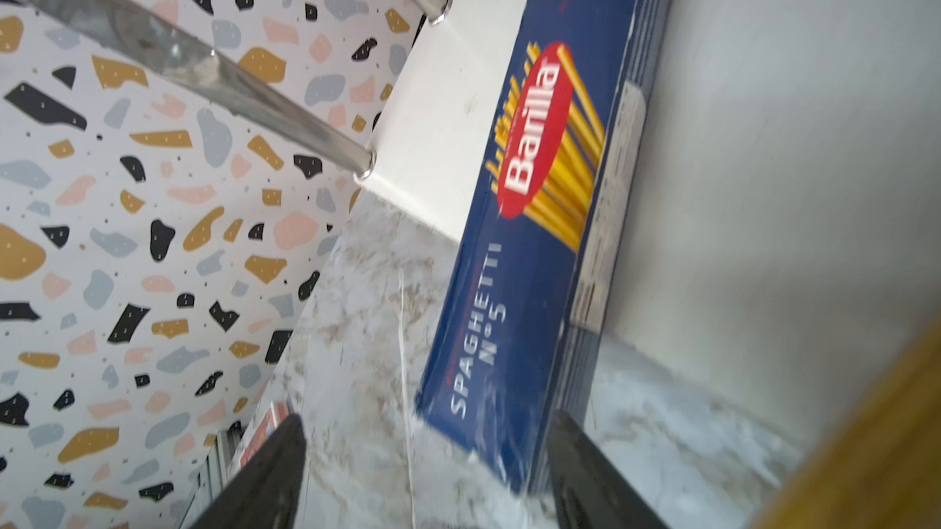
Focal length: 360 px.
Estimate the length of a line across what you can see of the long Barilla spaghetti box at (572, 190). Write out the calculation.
Actual span ≈ 7.0 cm
Opposite edges: (482, 165), (626, 205)
Span in the image = √((626 − 482)² + (205 − 165)²) = 149 px
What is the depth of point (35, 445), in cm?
44.1
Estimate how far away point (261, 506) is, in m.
0.07
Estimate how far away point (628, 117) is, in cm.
15.5
